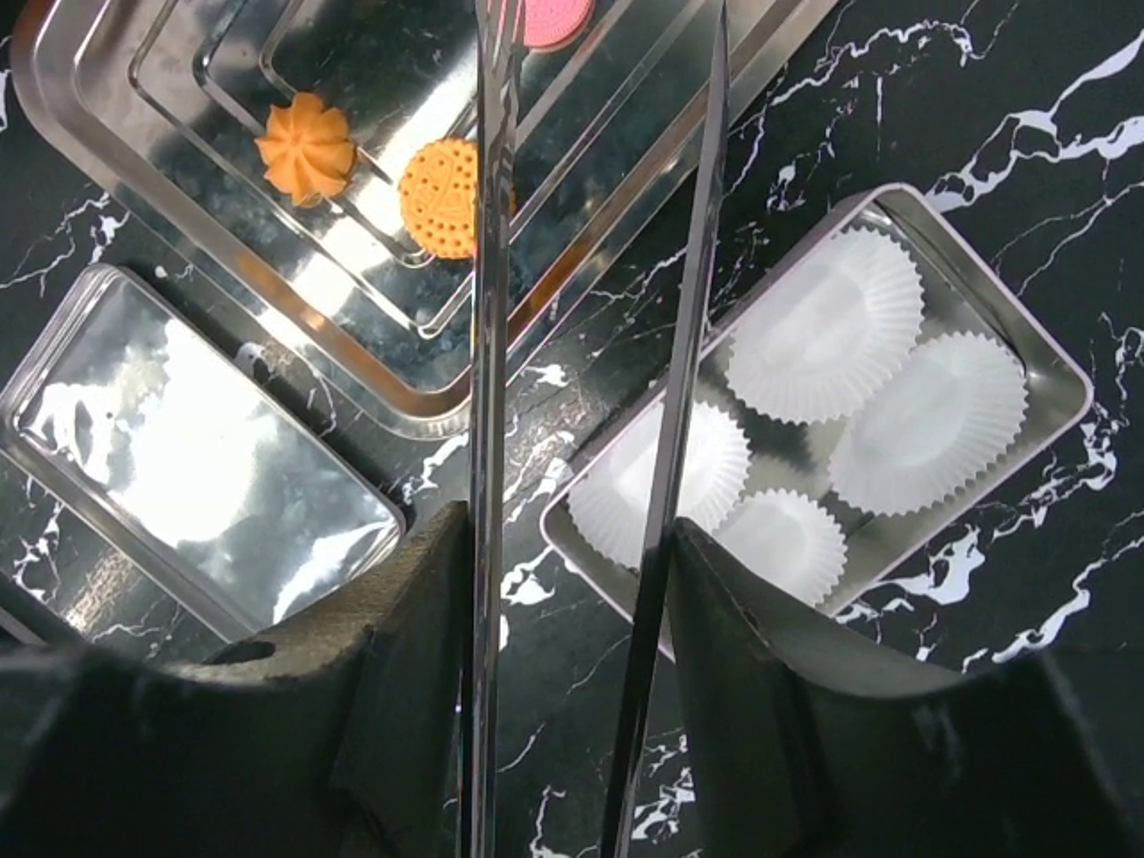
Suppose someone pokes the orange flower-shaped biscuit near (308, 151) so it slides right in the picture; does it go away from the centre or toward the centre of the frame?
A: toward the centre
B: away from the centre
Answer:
A: toward the centre
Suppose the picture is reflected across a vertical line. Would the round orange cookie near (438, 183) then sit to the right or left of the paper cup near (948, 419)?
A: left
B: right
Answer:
B: right
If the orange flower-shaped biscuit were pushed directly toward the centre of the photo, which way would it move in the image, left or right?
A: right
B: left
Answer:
A: right
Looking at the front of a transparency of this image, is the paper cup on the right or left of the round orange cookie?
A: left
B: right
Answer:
B: right
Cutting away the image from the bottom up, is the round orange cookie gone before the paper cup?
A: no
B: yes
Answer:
A: no
